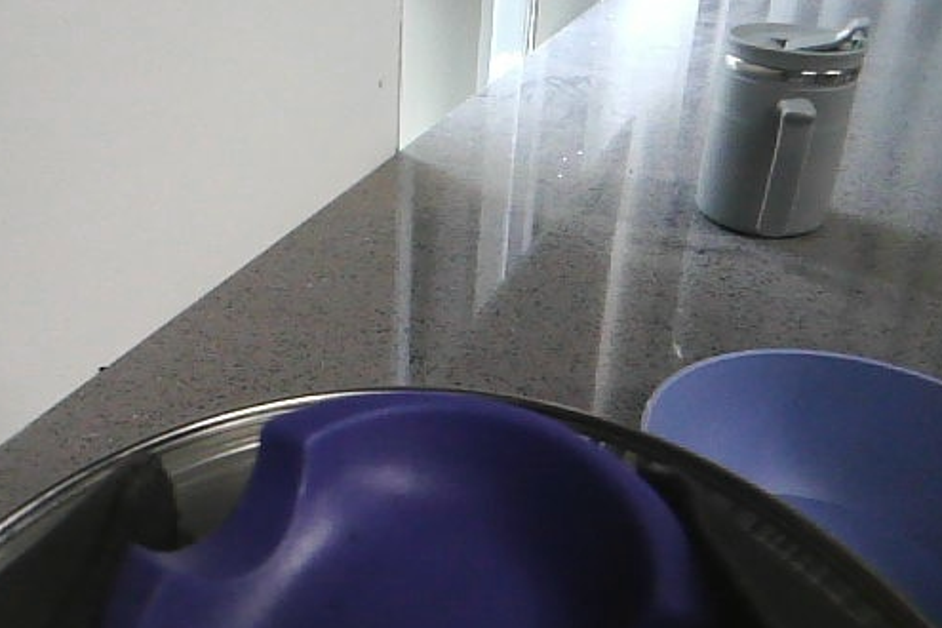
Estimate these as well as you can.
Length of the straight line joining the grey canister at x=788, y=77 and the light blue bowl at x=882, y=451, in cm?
roughly 28.2 cm

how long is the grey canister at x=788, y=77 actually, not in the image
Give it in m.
roughly 0.143 m

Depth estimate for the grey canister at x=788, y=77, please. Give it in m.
roughly 0.579 m

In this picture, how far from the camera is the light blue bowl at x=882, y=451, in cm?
roughly 37.5 cm

